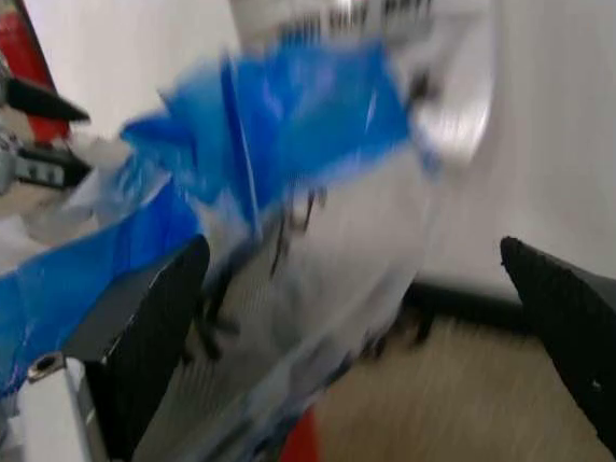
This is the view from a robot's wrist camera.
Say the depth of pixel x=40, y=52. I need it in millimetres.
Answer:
838 millimeters
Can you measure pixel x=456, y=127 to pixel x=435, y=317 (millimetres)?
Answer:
217 millimeters
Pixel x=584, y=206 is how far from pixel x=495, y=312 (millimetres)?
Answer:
136 millimeters
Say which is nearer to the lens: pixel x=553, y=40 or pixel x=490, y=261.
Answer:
pixel x=553, y=40
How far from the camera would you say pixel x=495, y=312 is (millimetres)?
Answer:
430 millimeters
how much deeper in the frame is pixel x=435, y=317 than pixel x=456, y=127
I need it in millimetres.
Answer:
137 millimeters
